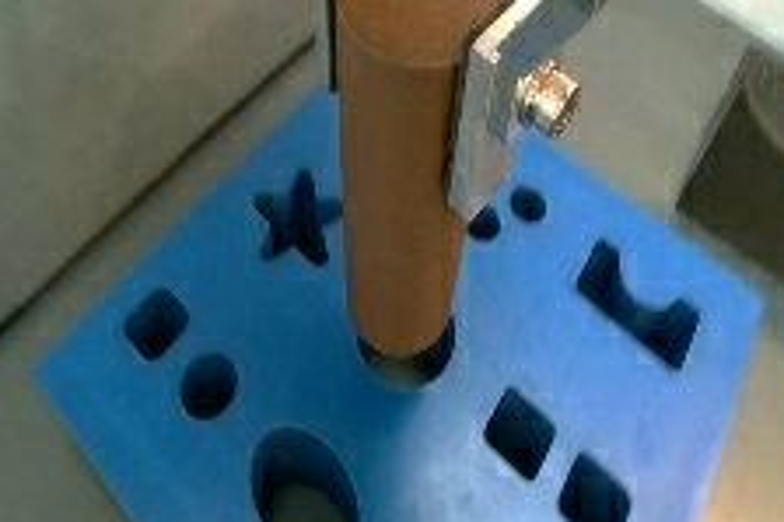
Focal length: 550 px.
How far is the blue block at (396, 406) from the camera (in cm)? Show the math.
True size ≈ 24.9 cm
Endpoints: (93, 314), (706, 500)
Apparent size = √((706 - 93)² + (500 - 314)²) = 641 px
Distance from the camera = focal length · true size / apparent size = 550 · 24.9 / 641 = 21.4 cm
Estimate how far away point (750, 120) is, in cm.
28.9
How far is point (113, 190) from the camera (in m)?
0.31
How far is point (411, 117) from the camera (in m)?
0.13
